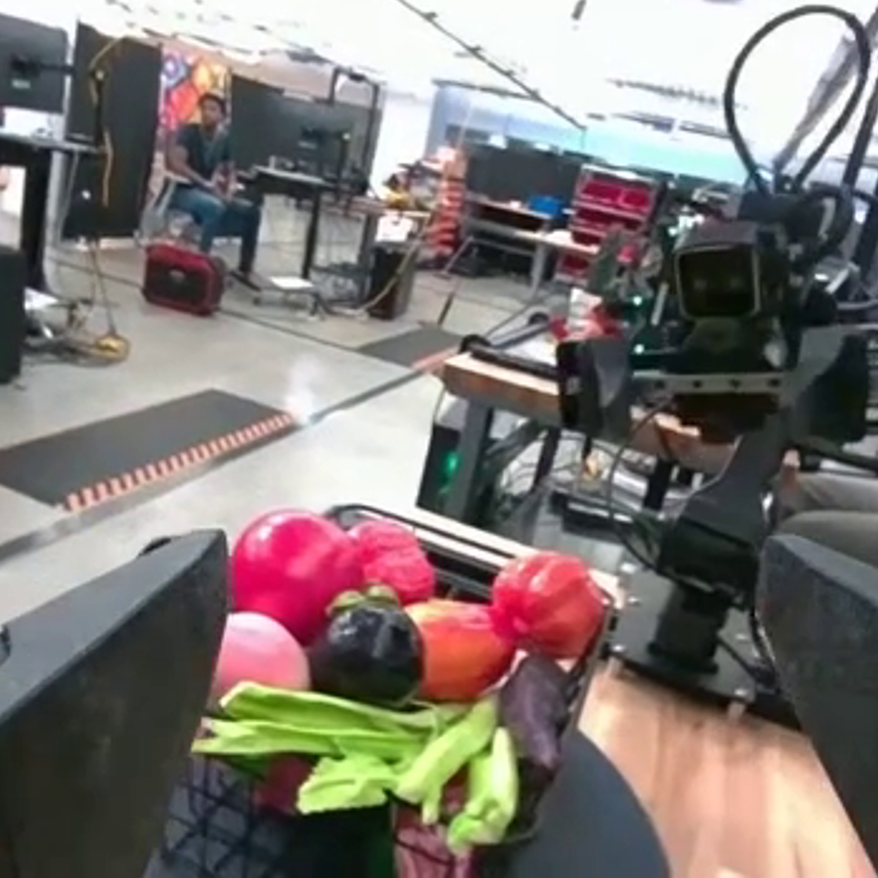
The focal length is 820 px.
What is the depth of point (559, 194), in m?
5.508
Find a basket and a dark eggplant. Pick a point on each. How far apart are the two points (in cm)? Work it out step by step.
Basket: at (235, 839), depth ≈ 46.4 cm
Dark eggplant: at (368, 647), depth ≈ 42.6 cm
Difference in the image plane ≈ 14.5 cm
Depth difference = 46.4 - 42.6 = 3.8 cm
Total distance = √(difference in the image plane² + depth difference²) = √(14.5² + 3.8²) = 15.0 cm
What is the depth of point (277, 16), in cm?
530.6
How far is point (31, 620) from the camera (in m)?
0.078
